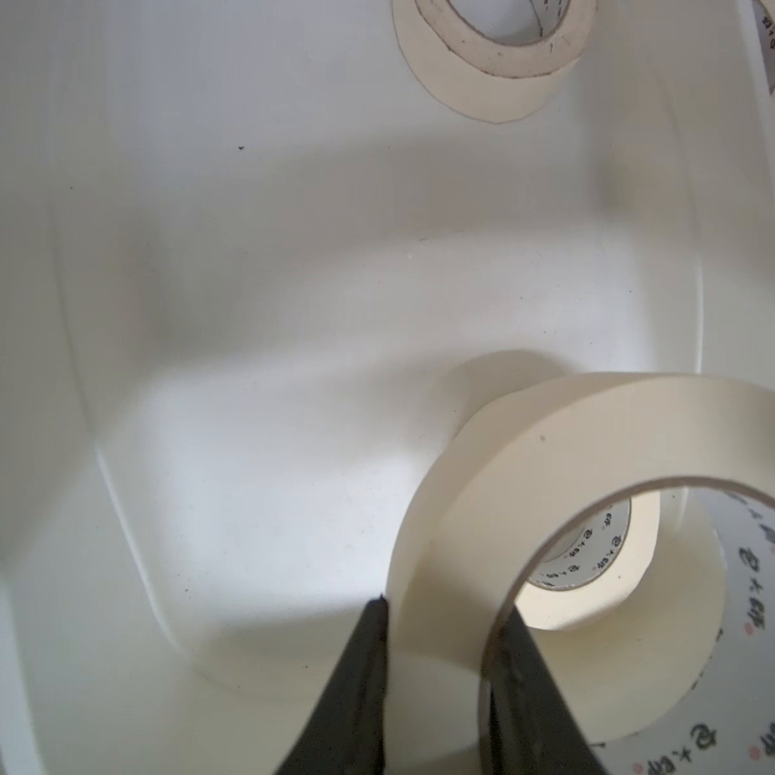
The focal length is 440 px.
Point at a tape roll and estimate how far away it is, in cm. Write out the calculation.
Position in the image: (494, 79)
Edge pixels: (406, 61), (576, 61)
Size in the image = 576 - 406 = 170 px
Actual size ≈ 9.8 cm
Depth = focal length × actual size / size in the image = 440 × 9.8 / 170 = 25.4 cm
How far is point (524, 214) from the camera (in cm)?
27.2
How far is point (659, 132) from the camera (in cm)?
25.6
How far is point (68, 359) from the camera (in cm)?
17.4
